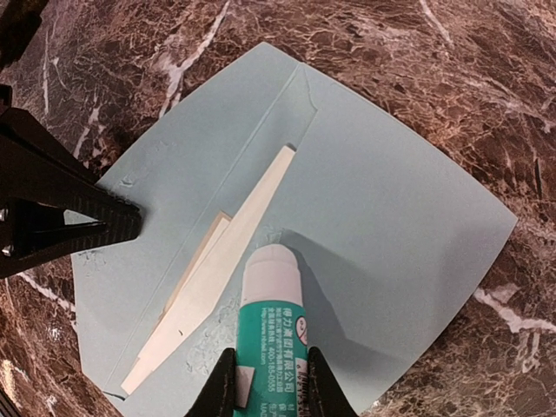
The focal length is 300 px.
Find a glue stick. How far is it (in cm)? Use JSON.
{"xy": [272, 303], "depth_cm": 8.9}
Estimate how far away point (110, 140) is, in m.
0.14
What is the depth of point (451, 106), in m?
0.10
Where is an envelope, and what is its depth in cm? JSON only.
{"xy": [391, 201], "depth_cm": 10.6}
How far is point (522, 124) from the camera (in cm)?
9.0
